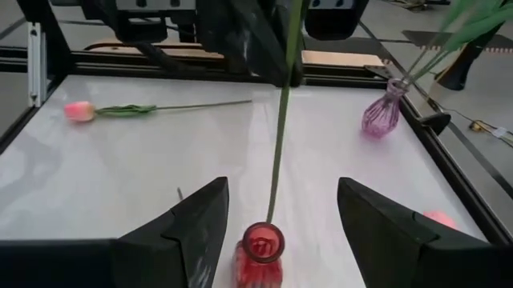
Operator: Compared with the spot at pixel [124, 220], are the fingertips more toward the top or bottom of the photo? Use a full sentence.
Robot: The fingertips are nearer the top of the photo than the spot at pixel [124, 220].
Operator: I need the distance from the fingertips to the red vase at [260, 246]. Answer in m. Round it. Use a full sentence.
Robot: The distance separating the red vase at [260, 246] from the fingertips is 0.13 m.
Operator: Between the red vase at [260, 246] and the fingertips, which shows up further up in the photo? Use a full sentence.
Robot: The fingertips are further up in the photo.
